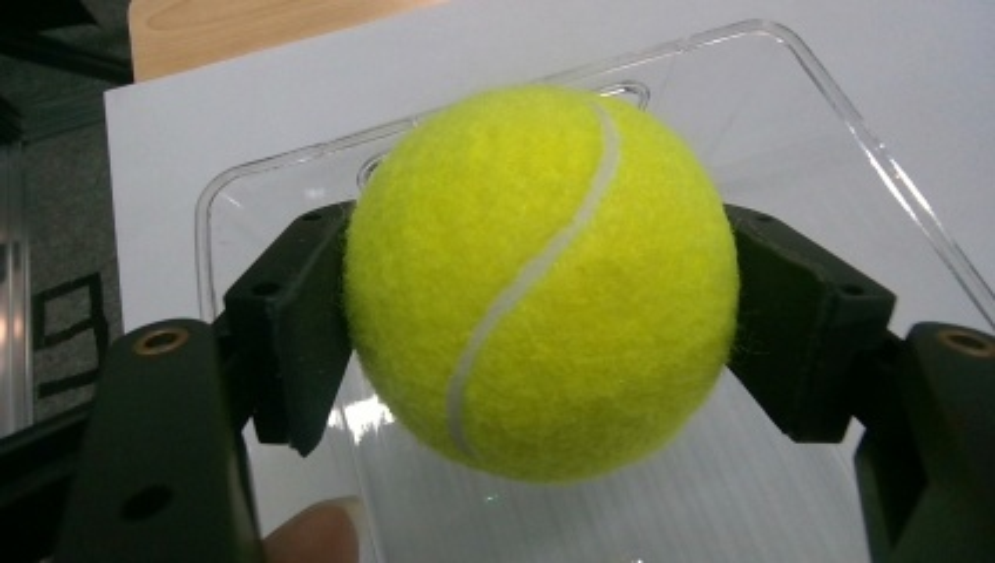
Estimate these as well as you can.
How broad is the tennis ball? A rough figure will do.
approximately 0.07 metres
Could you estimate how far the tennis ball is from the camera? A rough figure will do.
approximately 0.07 metres
